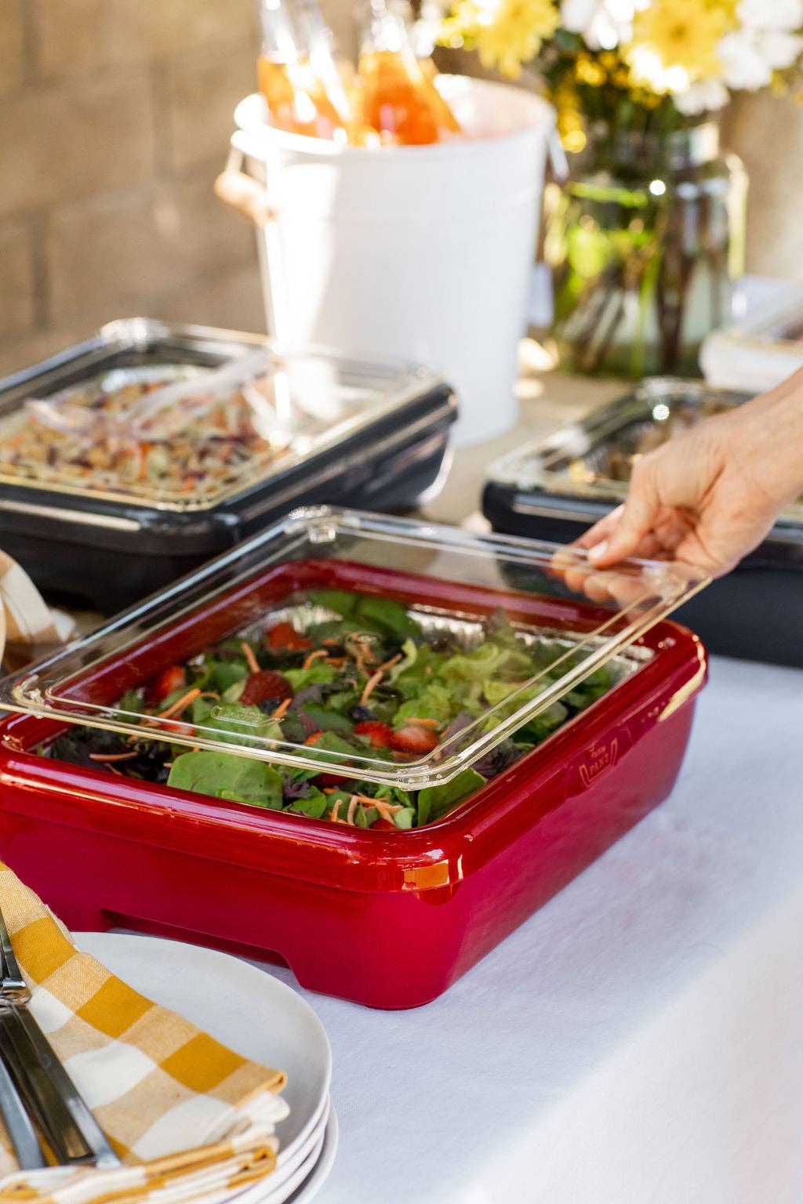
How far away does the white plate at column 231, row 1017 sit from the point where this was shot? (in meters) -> 1.31
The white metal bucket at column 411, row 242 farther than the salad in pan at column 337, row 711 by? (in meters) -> 0.59
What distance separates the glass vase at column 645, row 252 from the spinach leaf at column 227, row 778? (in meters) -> 1.03
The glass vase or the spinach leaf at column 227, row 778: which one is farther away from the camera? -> glass vase
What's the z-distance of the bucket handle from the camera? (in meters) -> 2.16
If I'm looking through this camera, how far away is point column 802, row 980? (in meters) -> 1.52
